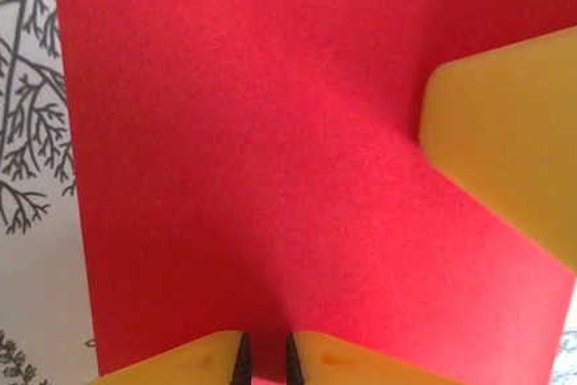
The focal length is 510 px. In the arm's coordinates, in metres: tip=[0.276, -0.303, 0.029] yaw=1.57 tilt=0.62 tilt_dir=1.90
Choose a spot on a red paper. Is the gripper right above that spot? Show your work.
Red paper: at (264, 4)
Spot straight below the gripper: (241, 327)
Offset right in the picture ≈ 0.006 m
Offset up in the picture ≈ 0.062 m
Picture right, in the arm's axes = (cos(yaw), sin(yaw)) = (cos(1.57), sin(1.57)) = (0.001, 1.000)
Picture up, in the arm's axes = (-sin(yaw), cos(yaw)) = (-1.000, 0.001)
Move = offset right · picture right + offset up · picture up = 0.006 · (0.001, 1.000) + 0.062 · (-1.000, 0.001) = (-0.062, 0.006) m
Goal = tip + move = (0.276, -0.303) + (-0.062, 0.006) = (0.214, -0.297) m
Distance to move = √((-0.062)² + 0.006²) = 0.062 m
Lined up (within 0.02 m)? 0.062 ≥ 0.02, so no
